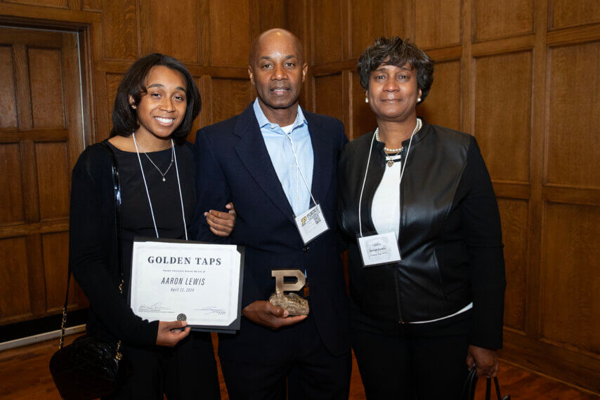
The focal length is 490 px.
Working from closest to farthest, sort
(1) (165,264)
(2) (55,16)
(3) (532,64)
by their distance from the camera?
(1) (165,264), (3) (532,64), (2) (55,16)

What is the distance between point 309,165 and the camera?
181cm

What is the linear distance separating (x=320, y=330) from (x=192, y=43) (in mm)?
3366

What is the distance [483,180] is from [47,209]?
351cm

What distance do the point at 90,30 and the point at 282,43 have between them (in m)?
2.72

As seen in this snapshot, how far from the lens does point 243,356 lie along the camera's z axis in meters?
1.73

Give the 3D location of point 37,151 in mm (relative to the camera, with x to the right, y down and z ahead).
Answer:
(-2071, -385, 3823)

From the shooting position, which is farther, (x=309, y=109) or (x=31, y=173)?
(x=309, y=109)

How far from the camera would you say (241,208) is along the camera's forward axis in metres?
1.72

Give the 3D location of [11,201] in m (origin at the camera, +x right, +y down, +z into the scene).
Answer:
(-2.24, 0.01, 3.77)

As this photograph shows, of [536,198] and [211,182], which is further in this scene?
[536,198]

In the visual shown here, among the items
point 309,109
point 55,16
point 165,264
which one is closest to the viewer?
point 165,264

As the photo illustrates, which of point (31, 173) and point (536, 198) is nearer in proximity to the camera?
point (536, 198)

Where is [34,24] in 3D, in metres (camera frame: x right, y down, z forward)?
(-2.01, -1.33, 3.65)

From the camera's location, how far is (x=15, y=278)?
3820 mm

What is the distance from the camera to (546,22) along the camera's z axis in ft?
9.81

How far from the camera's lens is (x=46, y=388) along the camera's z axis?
3188 millimetres

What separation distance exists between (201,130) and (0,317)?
9.98 ft

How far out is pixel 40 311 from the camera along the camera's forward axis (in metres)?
3.95

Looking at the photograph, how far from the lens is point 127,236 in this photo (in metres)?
1.54

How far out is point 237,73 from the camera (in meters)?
4.57

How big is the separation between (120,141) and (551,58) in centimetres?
263

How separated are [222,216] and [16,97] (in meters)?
2.91
